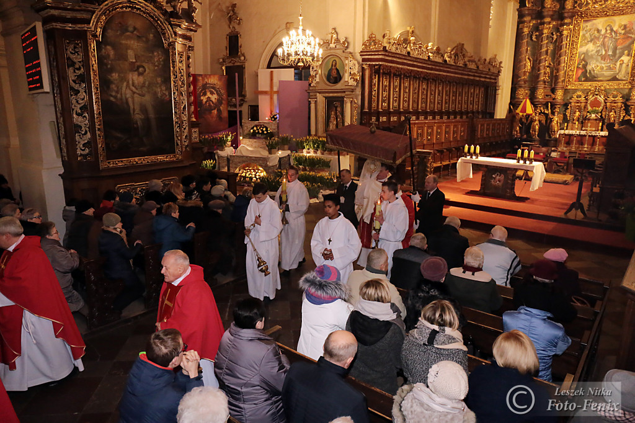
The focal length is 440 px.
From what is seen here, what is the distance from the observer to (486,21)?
2297cm

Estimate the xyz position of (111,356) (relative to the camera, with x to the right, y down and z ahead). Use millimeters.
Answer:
(-2433, 1716, 5207)

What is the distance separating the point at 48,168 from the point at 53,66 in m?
2.05

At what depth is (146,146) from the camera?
10281 mm

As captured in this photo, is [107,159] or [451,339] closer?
[451,339]

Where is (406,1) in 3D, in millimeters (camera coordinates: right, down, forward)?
(3434, -8101, 17031)

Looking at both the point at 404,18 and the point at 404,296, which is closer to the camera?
the point at 404,296

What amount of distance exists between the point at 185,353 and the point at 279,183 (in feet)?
32.4

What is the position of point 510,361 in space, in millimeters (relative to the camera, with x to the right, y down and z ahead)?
(1193, 928, 2734)

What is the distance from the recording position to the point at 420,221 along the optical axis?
7859mm

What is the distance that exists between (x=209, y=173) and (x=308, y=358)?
24.4 feet

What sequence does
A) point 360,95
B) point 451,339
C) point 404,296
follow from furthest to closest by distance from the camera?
point 360,95 → point 404,296 → point 451,339

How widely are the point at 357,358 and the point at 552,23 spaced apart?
2465 centimetres

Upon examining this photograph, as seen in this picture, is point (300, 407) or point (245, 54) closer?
point (300, 407)

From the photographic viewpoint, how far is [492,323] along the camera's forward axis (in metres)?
4.31

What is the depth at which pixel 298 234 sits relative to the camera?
7938 millimetres

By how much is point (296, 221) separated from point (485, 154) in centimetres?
1503

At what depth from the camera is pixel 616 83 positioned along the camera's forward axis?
2127cm

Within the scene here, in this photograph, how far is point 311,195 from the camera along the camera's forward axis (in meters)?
12.9

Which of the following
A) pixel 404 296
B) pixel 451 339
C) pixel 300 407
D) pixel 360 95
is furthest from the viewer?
pixel 360 95

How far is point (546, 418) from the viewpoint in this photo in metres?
2.61

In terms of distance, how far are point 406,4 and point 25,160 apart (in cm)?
1414

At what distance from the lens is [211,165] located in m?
14.2
